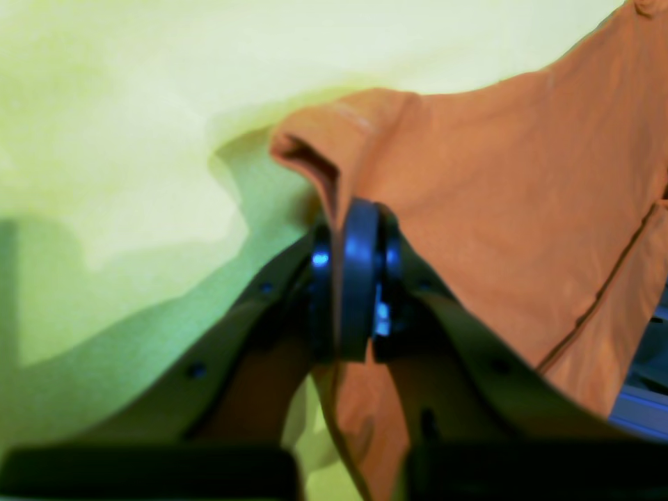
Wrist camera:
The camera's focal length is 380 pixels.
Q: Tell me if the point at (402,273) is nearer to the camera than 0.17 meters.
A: yes
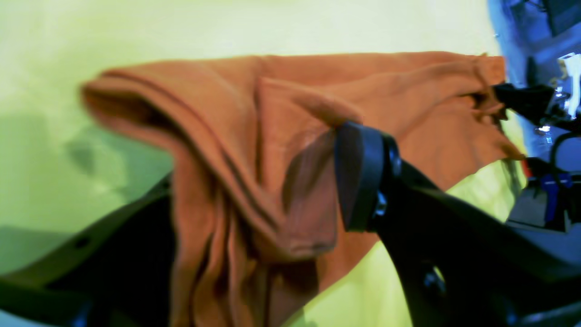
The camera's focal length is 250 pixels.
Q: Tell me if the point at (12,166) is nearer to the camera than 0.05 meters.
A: no
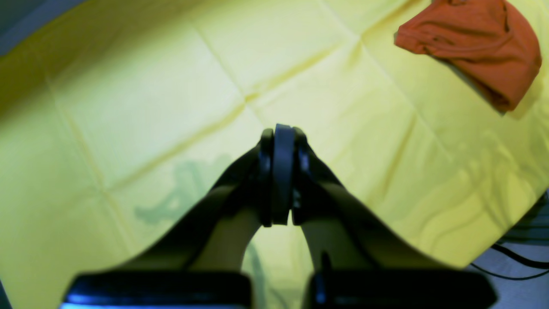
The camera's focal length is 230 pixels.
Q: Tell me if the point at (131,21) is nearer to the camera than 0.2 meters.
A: no
